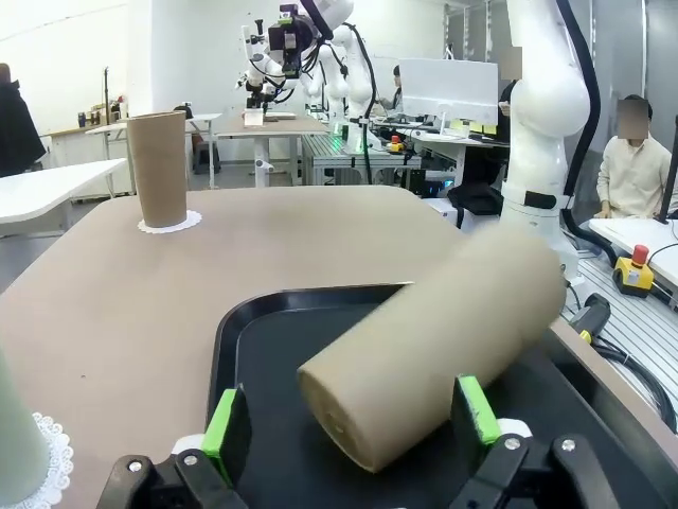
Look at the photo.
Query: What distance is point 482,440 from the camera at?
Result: The range from the camera to point 482,440 is 9.5 cm.
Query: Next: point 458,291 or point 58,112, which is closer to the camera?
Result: Comparing how far point 458,291 and point 58,112 are from the camera, the nearer is point 458,291.
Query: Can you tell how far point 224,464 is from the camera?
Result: The scene depth at point 224,464 is 9.9 cm.
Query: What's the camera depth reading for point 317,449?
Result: The distance from the camera to point 317,449 is 19.5 cm.
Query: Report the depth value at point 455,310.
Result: The range from the camera to point 455,310 is 19.0 cm.
